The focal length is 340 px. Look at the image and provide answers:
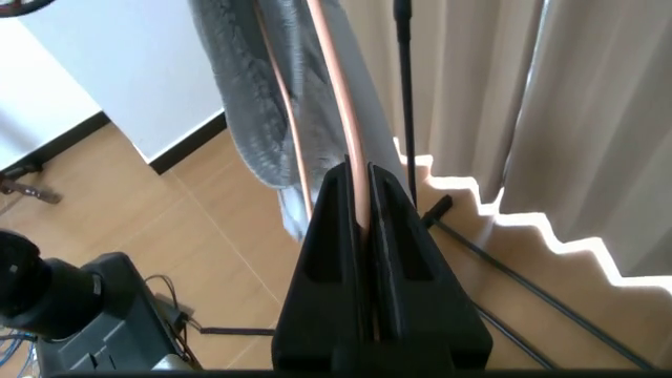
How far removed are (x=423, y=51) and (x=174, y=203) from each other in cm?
127.2

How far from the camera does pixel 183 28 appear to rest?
1488 mm

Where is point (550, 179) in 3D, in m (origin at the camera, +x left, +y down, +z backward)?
(-0.604, -0.029, -0.947)

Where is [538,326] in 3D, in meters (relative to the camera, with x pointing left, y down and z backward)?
(-0.544, 0.363, -0.904)

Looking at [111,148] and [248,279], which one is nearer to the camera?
[248,279]

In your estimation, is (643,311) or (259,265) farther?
(259,265)

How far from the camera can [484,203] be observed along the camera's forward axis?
1.130 meters

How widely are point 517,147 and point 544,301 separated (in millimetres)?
428

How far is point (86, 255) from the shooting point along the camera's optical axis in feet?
5.099

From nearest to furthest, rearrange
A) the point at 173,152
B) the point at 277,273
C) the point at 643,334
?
1. the point at 643,334
2. the point at 277,273
3. the point at 173,152

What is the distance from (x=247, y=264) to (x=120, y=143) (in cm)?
127.4

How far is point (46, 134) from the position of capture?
80.45 inches

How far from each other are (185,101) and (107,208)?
67.0cm

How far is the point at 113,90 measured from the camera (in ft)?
4.801

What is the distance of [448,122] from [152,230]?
4.367 ft

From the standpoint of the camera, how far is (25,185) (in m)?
1.920

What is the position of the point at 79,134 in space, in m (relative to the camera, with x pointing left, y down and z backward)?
(1.605, -0.345, -2.134)

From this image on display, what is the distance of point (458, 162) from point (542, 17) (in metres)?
0.543

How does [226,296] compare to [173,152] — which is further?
[173,152]

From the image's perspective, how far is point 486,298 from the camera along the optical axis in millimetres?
972

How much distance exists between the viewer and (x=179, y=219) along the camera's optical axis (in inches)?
60.36

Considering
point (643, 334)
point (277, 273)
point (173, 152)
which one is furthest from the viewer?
point (173, 152)

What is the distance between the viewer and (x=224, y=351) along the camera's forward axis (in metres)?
1.120
